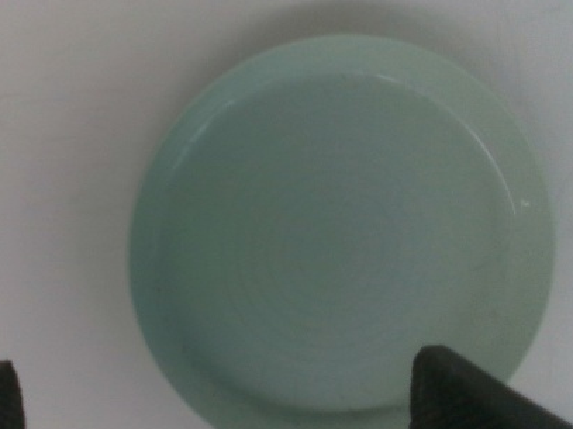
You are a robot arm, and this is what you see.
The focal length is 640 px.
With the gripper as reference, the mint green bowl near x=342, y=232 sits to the right.
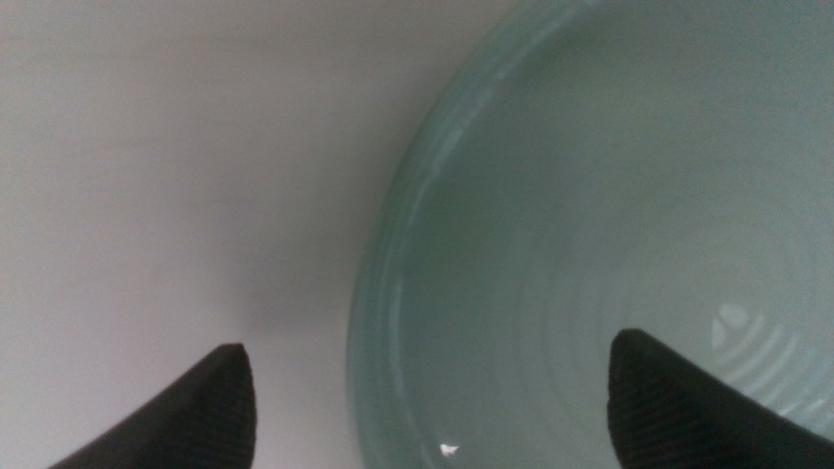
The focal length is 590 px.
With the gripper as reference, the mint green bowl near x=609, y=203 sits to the right.
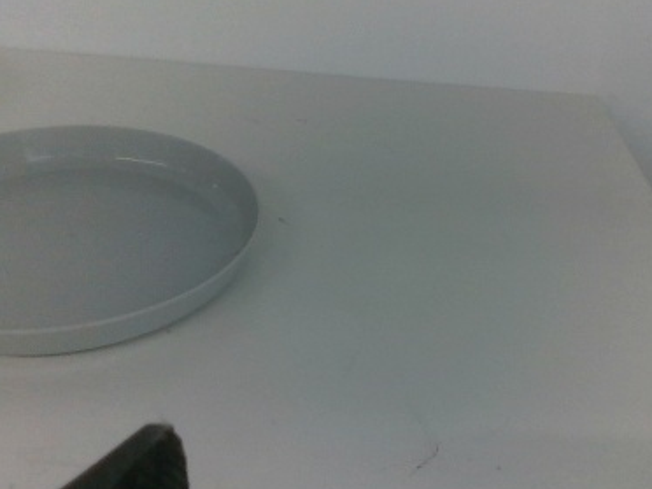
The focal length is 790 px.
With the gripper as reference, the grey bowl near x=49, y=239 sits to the left.
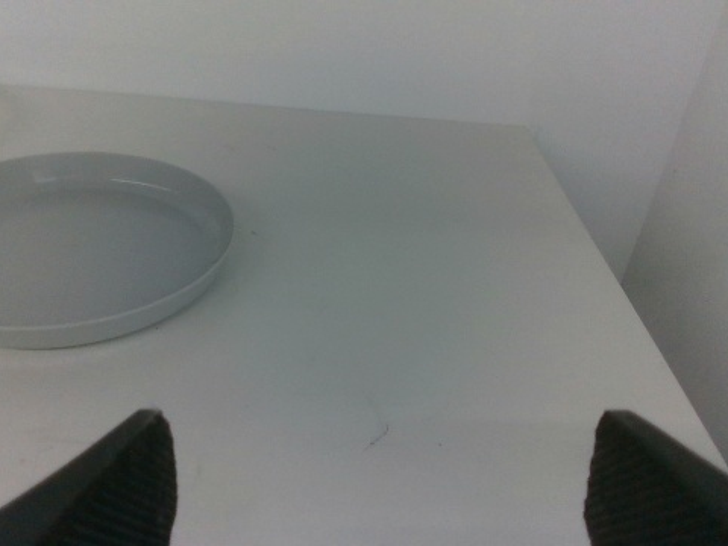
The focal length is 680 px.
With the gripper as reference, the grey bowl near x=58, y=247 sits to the left.
